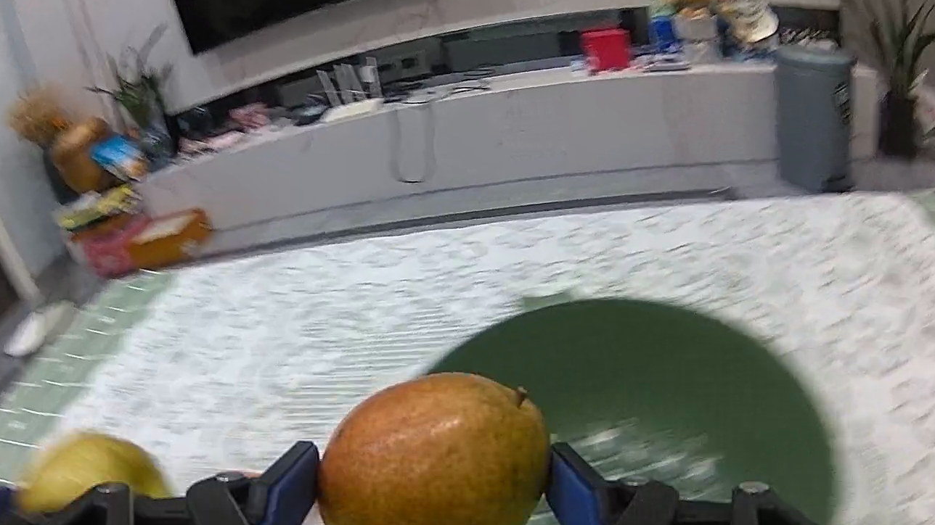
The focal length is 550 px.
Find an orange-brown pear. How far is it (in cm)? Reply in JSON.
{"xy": [435, 478], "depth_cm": 11.7}
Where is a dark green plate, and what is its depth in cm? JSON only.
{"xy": [674, 388], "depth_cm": 27.6}
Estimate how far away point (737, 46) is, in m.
1.422
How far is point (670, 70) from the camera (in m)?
1.417
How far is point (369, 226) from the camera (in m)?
1.703
